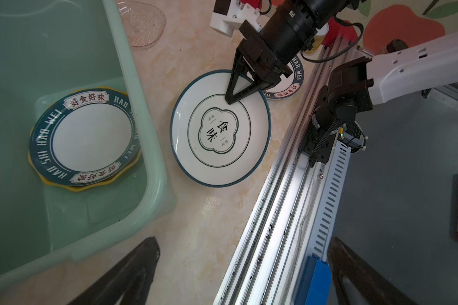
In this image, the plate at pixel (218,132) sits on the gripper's left.
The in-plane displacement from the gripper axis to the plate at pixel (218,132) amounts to 36 mm left and 27 mm down.
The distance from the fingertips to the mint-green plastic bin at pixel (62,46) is 438 mm.
